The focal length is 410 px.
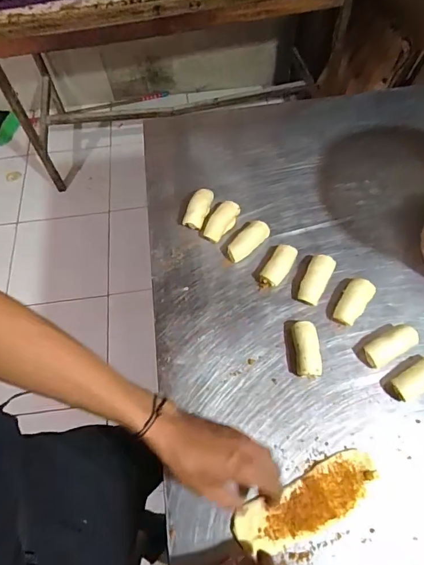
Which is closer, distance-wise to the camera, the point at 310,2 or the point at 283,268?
the point at 283,268

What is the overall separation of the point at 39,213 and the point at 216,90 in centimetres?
115.4

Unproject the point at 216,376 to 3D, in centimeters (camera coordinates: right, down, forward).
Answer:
(0.6, 13.7, 60.6)

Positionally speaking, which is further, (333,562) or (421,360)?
(421,360)

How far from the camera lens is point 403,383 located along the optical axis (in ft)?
1.90

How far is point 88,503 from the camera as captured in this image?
1.476 feet

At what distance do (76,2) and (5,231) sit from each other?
100.2cm

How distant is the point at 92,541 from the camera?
1.398 ft

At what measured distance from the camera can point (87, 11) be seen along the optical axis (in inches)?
46.69

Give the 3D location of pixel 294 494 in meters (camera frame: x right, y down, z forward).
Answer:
(0.103, 0.262, 0.527)

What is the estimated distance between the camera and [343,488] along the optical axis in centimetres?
53.0

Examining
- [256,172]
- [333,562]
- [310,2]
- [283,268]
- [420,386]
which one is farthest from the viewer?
[310,2]

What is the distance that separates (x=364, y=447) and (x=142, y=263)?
1.26 meters

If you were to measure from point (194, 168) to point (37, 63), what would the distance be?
146.4 centimetres

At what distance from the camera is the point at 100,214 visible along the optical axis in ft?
5.82

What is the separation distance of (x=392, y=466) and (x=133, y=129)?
1904 millimetres

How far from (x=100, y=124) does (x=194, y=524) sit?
1.96 metres

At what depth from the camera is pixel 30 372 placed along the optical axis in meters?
0.40

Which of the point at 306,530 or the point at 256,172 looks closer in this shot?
the point at 306,530

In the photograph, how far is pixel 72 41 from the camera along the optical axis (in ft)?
4.00

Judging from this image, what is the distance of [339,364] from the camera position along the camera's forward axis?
606 mm

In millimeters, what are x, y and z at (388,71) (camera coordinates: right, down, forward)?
(647, -775, 1444)

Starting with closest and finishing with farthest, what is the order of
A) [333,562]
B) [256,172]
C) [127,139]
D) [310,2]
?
1. [333,562]
2. [256,172]
3. [310,2]
4. [127,139]
